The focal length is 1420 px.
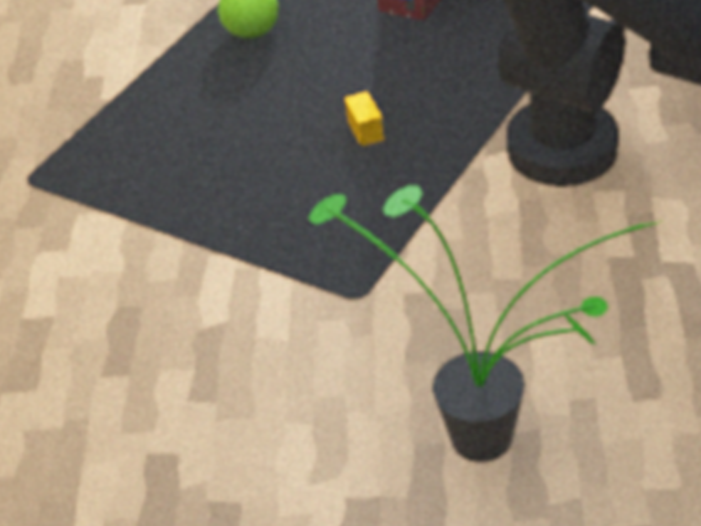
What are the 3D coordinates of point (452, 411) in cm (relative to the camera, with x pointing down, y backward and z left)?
(12.9, -123.3, -8.9)

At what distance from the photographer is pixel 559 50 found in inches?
55.70

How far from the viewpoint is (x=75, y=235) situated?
1.562 meters

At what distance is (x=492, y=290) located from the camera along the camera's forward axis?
1438 millimetres

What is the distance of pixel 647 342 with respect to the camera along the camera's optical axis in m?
1.365

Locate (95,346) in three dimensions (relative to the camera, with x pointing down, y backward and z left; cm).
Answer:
(8.4, -144.0, 25.1)

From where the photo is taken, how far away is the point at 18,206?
1606 mm

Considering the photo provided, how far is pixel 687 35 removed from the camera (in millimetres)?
1410

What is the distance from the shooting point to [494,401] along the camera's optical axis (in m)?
1.236

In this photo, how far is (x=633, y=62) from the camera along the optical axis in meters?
1.686

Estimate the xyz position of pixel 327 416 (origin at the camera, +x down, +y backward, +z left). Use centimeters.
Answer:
(14.4, -134.2, 2.2)

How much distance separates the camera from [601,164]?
5.005ft
